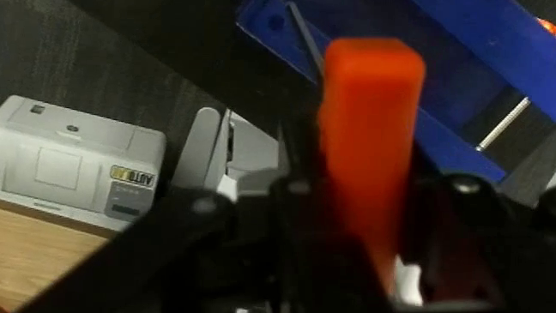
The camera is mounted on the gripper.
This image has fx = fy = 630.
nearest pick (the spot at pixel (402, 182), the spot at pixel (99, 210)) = the spot at pixel (402, 182)
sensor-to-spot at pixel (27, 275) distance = 869 mm
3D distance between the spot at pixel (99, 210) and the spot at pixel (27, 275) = 572 mm
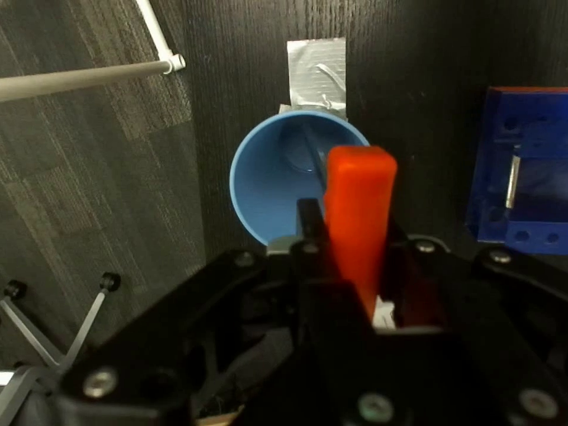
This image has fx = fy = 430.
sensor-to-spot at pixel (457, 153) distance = 376 mm
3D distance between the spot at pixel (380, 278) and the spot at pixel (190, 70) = 286 mm
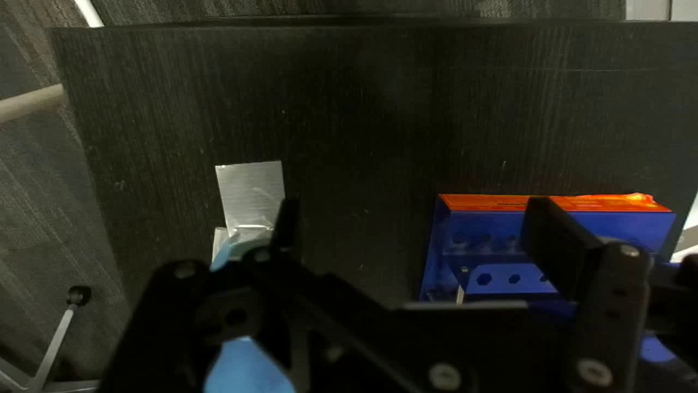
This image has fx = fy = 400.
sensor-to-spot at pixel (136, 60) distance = 255 mm
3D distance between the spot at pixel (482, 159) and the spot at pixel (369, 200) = 95 mm
